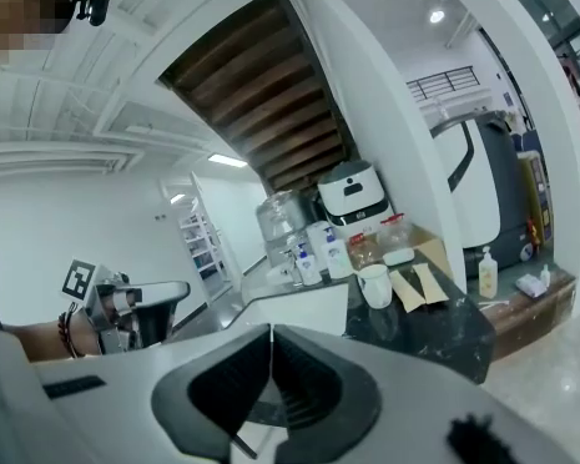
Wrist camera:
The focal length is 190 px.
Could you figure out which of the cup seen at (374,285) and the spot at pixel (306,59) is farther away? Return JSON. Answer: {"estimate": "spot at pixel (306,59)"}
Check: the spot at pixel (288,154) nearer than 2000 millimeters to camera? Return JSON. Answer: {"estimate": false}
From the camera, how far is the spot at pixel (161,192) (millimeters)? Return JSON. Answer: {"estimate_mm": 2422}
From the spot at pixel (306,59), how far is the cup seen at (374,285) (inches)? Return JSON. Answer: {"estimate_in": 78.9}
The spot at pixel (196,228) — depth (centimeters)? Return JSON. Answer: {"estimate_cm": 526.2}
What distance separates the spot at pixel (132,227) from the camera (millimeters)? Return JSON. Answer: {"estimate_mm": 1868}
